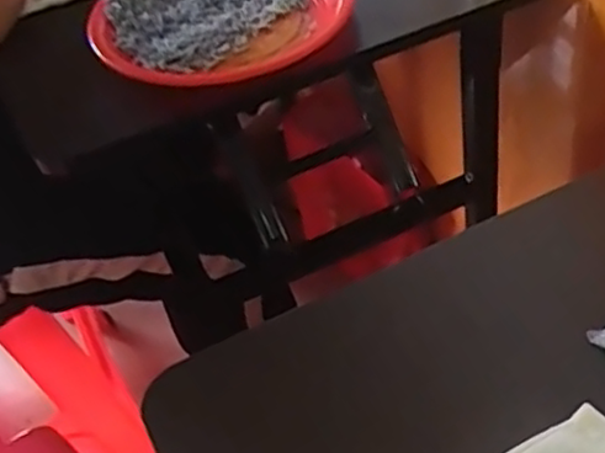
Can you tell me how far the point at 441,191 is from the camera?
937 mm

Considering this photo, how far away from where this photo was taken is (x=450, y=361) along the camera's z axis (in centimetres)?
53.7

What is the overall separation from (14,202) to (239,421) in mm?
455

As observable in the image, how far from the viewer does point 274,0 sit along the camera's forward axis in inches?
31.48

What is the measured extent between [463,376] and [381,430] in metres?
0.07

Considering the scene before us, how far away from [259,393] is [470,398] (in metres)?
0.15

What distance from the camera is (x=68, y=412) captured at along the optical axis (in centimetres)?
121.0

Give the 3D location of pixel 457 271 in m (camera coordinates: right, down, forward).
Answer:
(0.105, 0.030, 0.514)

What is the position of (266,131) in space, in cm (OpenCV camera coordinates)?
(-6.3, -18.2, 159.5)

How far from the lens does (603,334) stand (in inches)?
17.05

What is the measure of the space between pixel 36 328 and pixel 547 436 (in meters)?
0.89

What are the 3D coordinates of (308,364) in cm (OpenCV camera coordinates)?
(0.5, 9.3, 51.4)

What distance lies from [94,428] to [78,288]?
352mm

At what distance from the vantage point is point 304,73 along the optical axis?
0.71 m

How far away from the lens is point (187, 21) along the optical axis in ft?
2.55

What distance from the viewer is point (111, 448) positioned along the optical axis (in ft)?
4.18

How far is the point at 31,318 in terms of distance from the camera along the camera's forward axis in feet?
3.67
